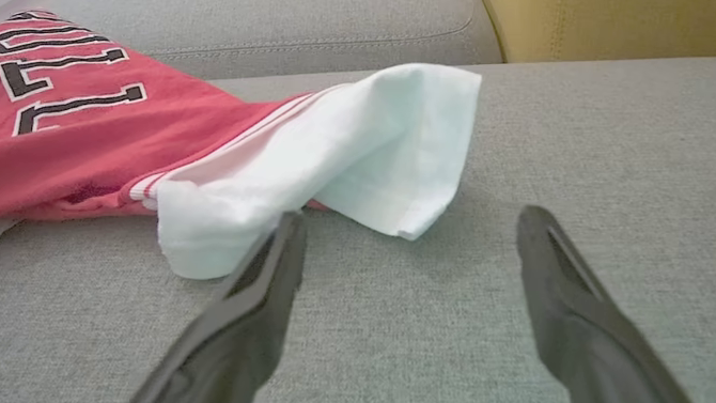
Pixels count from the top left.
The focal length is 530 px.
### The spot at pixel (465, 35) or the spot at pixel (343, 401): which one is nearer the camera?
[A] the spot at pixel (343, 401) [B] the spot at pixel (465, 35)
A

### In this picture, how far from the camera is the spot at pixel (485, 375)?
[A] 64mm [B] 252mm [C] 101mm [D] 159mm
D

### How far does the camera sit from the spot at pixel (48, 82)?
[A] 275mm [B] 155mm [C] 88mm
A

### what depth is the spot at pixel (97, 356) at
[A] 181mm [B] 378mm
A

